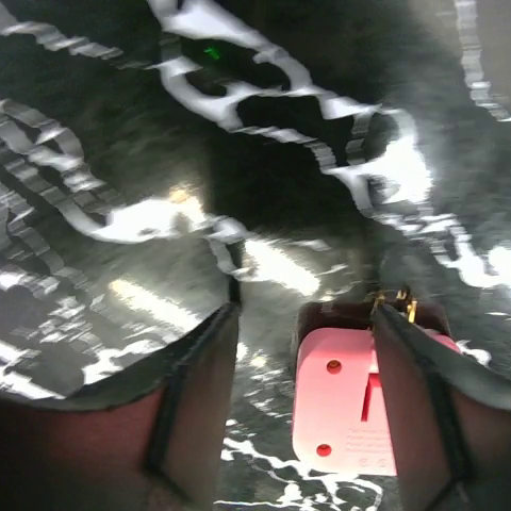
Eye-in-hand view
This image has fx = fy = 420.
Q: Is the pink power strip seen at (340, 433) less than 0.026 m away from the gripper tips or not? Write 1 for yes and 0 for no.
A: 0
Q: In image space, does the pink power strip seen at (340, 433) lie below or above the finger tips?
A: below
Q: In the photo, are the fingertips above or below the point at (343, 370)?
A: above
